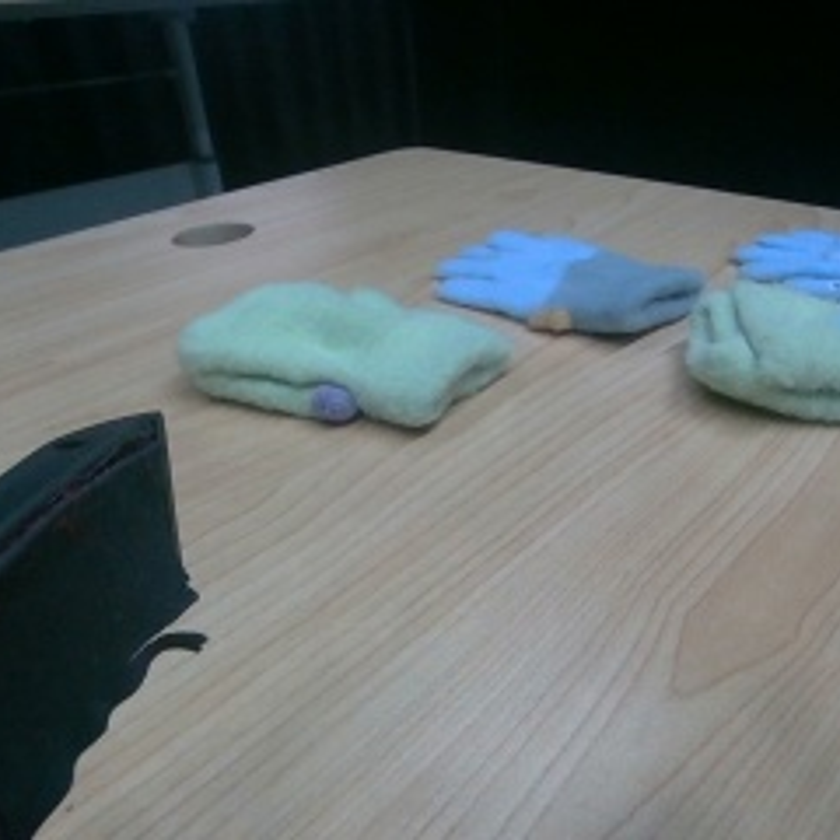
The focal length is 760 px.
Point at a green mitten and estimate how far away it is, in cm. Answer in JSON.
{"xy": [316, 351], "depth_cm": 27.1}
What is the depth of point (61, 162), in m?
1.63
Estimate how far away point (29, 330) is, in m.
0.35
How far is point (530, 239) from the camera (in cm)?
38.9
